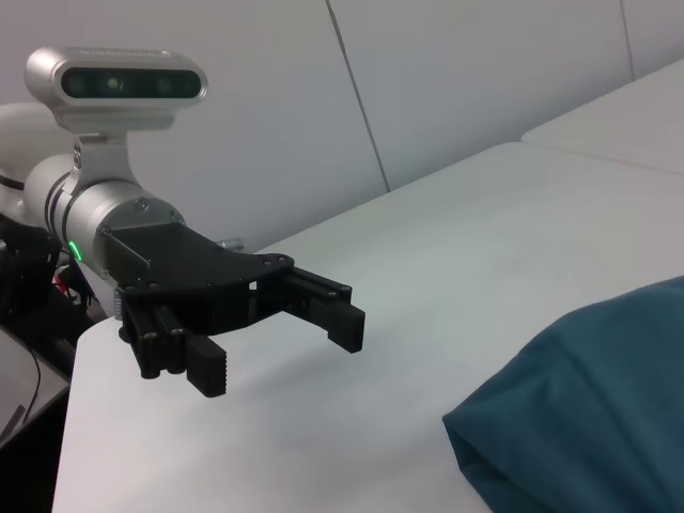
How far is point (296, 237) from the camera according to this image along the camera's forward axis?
81.8 centimetres

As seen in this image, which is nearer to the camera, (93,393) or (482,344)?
(482,344)

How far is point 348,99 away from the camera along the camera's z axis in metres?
0.844

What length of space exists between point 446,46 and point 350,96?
143 millimetres

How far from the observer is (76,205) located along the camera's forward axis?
0.367 metres

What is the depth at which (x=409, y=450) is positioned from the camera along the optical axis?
0.388 meters

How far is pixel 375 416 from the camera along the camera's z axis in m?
0.429

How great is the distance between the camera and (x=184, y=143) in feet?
2.628

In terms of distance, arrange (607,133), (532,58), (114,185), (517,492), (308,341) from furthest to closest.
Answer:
(532,58)
(607,133)
(308,341)
(114,185)
(517,492)

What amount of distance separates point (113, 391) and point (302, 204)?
14.49 inches

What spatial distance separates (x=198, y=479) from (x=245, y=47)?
53.4 centimetres

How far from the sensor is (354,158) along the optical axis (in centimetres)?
87.3

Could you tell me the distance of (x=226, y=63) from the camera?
30.90 inches

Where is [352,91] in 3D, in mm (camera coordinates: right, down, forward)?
(5, -218, 841)

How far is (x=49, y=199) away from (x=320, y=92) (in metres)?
0.498

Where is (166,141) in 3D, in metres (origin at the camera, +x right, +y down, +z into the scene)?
(-0.221, -0.144, 0.793)

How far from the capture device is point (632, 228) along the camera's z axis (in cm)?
54.2

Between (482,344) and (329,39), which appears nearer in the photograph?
(482,344)

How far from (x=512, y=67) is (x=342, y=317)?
68.2 centimetres

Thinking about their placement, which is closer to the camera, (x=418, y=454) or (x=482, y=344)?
(x=418, y=454)

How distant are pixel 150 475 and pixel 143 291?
0.712 ft

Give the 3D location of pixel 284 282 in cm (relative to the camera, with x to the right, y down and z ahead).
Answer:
(-3.3, 1.2, 33.8)

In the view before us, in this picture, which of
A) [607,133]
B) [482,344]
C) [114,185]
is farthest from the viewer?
[607,133]
